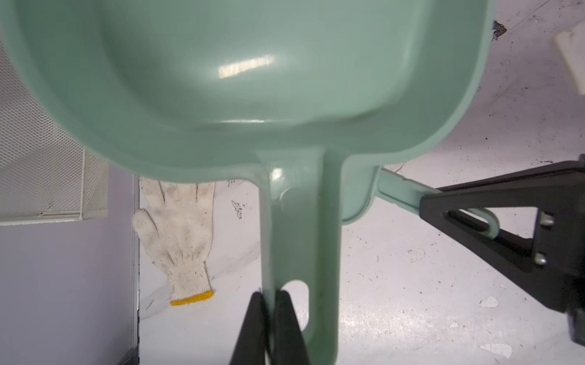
<question>Would pixel (220,84) be farther from the viewpoint than pixel (371,322)? Format: JSON</question>
<answer>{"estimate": false}</answer>
<question>Would pixel (157,74) be farther from the viewpoint than pixel (8,150)? Format: JSON</question>
<answer>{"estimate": false}</answer>
<question>How far is pixel (220,84) to pixel (371,322) in metres? Format: JSON</question>
<answer>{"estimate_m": 0.336}</answer>
<question>Find the distance between pixel (526,131) and the camera. [metres] Format: JSON</question>
<answer>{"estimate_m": 0.311}</answer>
<question>0.2 m: is pixel (17,280) farther than that from the camera? Format: JSON</question>
<answer>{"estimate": true}</answer>
<question>How far apart, point to point, are pixel (157,74) and pixel (8,150) in metres? Format: JSON</question>
<answer>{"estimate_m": 0.307}</answer>
